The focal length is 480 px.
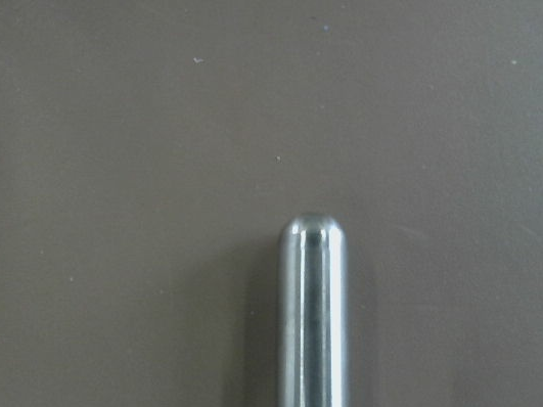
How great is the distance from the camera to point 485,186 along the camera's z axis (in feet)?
0.596

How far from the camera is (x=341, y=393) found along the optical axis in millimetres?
153

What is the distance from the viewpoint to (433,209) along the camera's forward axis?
0.180 m

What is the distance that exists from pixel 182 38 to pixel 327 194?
0.271 ft

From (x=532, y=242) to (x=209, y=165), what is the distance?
12.5 cm

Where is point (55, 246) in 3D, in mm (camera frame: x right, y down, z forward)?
(-80, 16, 175)

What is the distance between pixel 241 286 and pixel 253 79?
0.079 metres

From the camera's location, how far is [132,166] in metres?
0.179

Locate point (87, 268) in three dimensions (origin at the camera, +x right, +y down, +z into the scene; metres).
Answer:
(-0.068, 0.024, 0.174)

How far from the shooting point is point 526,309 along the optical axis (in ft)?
0.578

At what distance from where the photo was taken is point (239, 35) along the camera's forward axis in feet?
0.613

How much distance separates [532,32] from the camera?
0.190 m

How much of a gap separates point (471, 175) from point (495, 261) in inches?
1.32

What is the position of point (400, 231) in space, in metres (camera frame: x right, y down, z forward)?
(0.048, 0.011, 0.179)

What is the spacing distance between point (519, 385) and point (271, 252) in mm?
103

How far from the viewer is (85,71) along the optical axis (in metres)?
0.183

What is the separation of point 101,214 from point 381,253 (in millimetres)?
105

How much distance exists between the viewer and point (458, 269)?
177 millimetres
